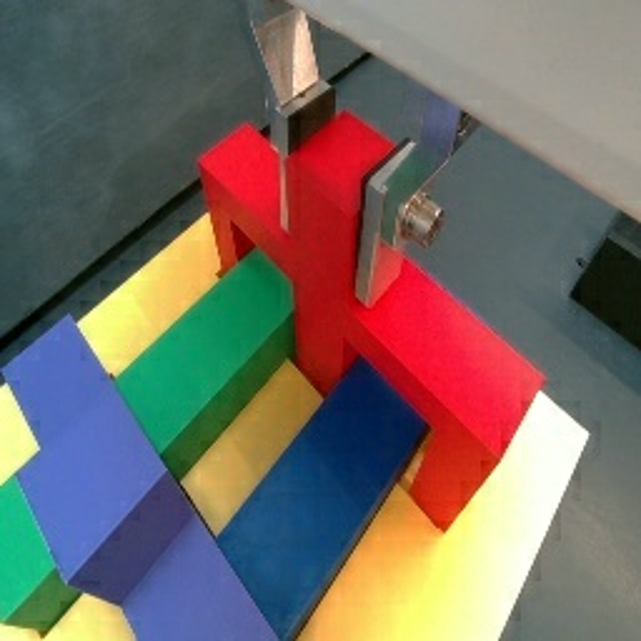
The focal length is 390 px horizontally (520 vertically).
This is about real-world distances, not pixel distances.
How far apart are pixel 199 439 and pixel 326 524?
0.066 metres

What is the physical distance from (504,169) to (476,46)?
342 mm

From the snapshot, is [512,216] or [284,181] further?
[512,216]

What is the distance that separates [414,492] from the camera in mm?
173

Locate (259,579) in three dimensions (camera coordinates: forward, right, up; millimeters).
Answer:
(140, -19, -69)

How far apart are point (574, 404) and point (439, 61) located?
252 mm

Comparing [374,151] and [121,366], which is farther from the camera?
[121,366]

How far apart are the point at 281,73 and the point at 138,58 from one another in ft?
0.814

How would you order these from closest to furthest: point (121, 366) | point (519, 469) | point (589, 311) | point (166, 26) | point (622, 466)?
point (519, 469)
point (121, 366)
point (622, 466)
point (589, 311)
point (166, 26)

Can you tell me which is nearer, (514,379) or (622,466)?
(514,379)

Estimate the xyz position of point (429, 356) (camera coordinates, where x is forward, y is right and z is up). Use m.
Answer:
(0.134, 0.040, -0.009)

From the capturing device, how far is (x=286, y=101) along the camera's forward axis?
0.126 metres

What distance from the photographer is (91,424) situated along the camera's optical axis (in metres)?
0.115

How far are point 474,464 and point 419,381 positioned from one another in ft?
0.089

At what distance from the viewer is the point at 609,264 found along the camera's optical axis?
10.23 inches

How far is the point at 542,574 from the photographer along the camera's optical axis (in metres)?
0.211

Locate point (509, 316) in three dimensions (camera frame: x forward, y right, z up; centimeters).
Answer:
(28.6, 14.4, 0.4)

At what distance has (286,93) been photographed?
125mm

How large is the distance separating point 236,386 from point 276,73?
0.340ft

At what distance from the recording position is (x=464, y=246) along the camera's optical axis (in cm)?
31.6

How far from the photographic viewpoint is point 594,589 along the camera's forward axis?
0.208 m

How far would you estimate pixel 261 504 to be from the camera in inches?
5.93

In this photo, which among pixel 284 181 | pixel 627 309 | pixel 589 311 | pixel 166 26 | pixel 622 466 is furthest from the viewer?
pixel 166 26
